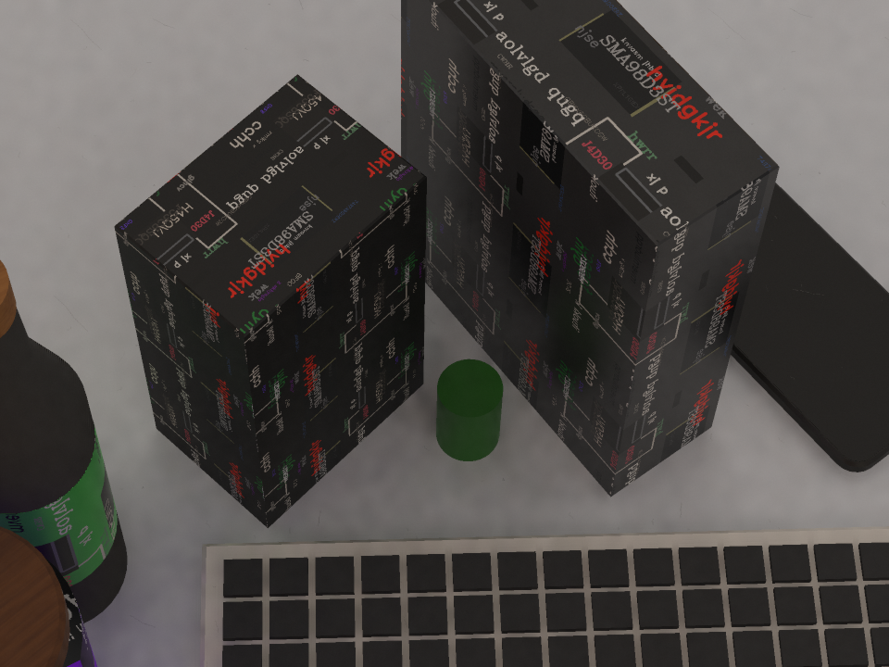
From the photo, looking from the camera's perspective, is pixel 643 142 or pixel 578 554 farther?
pixel 578 554

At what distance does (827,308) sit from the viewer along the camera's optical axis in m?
1.011

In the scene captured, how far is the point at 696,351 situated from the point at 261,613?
0.682 feet

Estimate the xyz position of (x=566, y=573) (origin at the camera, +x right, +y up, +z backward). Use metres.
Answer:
(0.051, -0.100, -0.936)

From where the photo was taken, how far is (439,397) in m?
0.948

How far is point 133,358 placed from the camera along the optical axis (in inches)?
39.46

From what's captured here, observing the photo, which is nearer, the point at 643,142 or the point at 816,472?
the point at 643,142

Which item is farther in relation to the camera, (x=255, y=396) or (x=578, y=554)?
(x=578, y=554)

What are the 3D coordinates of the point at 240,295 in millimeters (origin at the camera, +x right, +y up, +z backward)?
(-75, 14, -826)

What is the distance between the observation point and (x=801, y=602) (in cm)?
93.1

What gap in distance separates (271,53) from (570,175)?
0.996ft

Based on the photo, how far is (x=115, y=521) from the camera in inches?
35.95

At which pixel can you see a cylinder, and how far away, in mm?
[469, 409], 945 mm

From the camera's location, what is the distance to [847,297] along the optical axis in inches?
39.93

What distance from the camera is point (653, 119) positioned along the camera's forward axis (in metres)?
0.819

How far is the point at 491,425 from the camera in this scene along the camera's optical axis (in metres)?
0.958

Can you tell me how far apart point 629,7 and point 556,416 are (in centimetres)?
23.8

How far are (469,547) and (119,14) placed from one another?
33.3 centimetres
